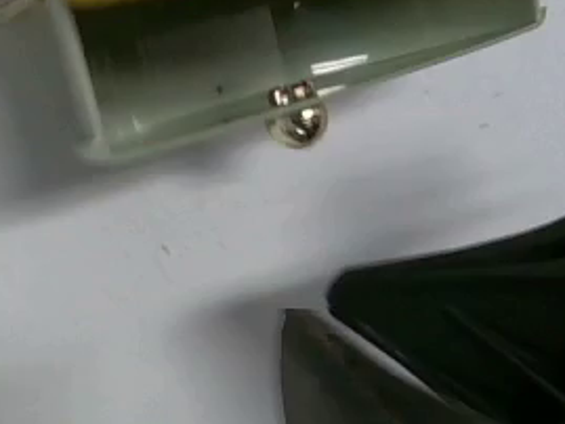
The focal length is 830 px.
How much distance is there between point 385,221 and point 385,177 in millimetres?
22

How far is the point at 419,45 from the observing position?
30.1cm

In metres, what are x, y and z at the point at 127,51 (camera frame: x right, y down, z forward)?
(-0.041, -0.042, 0.216)

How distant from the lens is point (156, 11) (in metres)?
0.221

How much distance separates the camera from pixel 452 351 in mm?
276

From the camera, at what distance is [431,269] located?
0.908 ft

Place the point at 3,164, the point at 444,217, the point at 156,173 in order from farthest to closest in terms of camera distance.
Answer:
1. the point at 444,217
2. the point at 156,173
3. the point at 3,164

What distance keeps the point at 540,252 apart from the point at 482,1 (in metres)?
0.102

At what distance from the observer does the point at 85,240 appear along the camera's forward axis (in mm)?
312

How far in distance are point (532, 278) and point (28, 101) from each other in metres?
0.180

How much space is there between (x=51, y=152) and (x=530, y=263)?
16.8 cm

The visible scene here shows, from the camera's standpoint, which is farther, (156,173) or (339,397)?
(156,173)

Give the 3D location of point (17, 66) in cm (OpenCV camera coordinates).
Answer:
(-9.7, -5.4, 29.2)

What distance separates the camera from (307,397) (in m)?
0.127

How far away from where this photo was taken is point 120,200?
1.059ft

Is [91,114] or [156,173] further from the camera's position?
[156,173]

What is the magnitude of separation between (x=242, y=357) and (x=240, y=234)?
2.15 inches

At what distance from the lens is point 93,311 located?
314mm

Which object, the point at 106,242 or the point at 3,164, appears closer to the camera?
the point at 3,164

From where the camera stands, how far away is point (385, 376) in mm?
110

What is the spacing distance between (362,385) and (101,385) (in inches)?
9.03

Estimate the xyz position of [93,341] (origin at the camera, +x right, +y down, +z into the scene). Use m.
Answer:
(-0.073, 0.050, 0.314)

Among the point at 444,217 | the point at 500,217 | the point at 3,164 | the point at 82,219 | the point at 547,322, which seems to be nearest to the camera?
the point at 547,322
